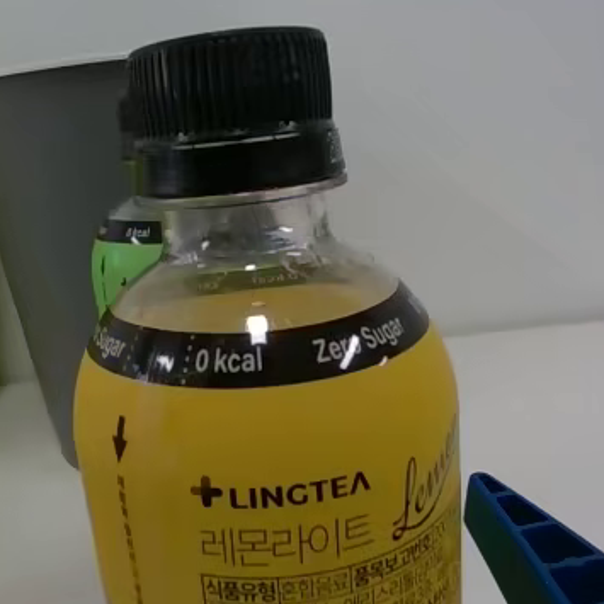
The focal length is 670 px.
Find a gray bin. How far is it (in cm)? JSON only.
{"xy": [46, 162], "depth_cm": 32.0}
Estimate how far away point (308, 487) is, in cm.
8.3
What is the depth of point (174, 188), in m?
0.092
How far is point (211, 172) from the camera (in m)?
0.089
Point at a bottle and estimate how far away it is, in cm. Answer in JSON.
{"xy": [271, 465], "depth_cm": 8.3}
